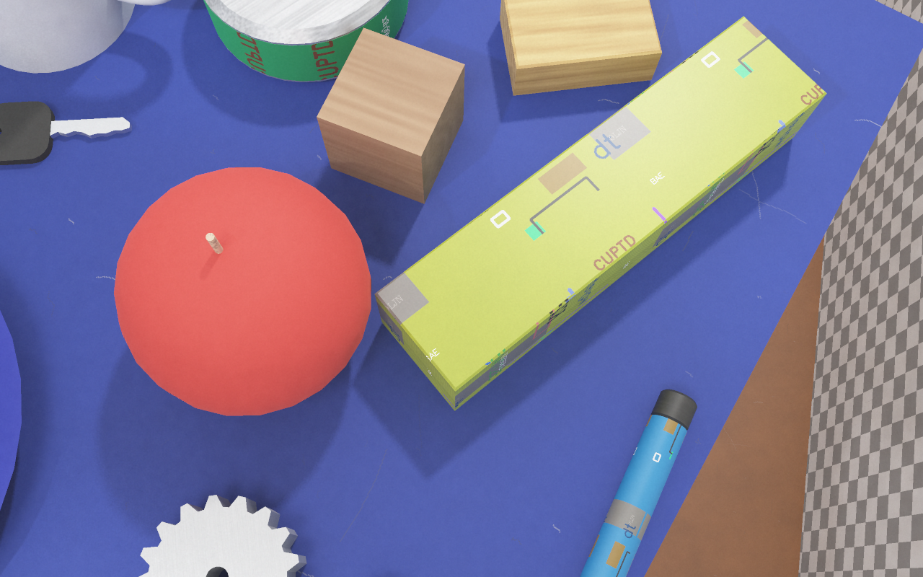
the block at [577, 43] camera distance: 13.8 inches
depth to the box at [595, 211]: 12.3 inches
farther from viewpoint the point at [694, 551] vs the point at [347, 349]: the point at [694, 551]
